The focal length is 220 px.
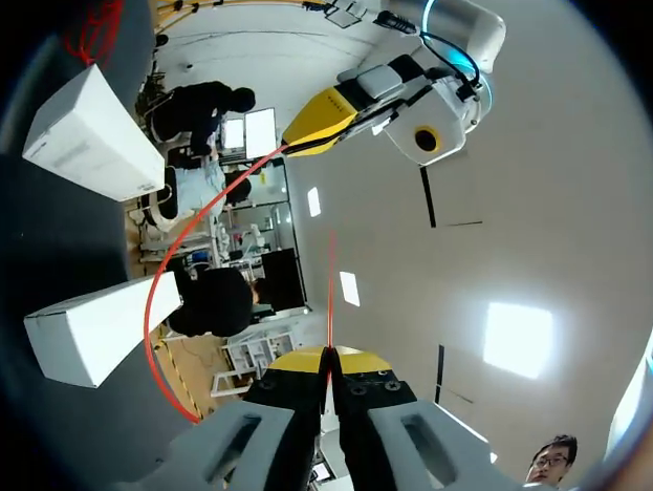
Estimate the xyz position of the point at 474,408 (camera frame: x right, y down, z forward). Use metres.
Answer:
(1.537, 1.690, 1.430)

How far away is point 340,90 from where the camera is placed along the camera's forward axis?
11.9 centimetres

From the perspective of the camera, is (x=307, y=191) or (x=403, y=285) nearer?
(x=403, y=285)

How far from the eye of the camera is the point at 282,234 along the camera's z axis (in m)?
6.058

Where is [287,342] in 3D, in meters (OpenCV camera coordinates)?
(-0.843, 2.080, 4.388)

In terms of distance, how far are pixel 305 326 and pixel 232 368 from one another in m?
1.913

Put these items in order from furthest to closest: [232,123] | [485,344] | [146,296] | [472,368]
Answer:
[232,123]
[472,368]
[485,344]
[146,296]

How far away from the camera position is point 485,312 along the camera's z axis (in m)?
1.437

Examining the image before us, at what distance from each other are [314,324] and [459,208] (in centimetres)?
406.8

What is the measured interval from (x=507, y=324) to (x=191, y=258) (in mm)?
3620

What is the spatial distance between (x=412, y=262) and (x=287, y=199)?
4.537 metres

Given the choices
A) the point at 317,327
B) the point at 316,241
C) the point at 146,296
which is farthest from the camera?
the point at 316,241

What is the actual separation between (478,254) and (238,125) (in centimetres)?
272.2

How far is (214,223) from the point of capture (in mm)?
1701

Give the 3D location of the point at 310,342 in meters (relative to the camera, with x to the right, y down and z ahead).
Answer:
(-0.363, 2.191, 4.663)

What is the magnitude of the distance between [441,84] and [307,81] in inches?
133.37

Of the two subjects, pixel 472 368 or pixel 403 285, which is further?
pixel 403 285

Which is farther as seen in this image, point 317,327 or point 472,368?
point 317,327

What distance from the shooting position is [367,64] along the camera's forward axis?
224.1 centimetres

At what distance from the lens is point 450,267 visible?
180.4 centimetres

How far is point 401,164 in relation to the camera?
2184 mm

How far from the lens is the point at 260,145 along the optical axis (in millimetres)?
2179

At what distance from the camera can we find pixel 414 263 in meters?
2.283
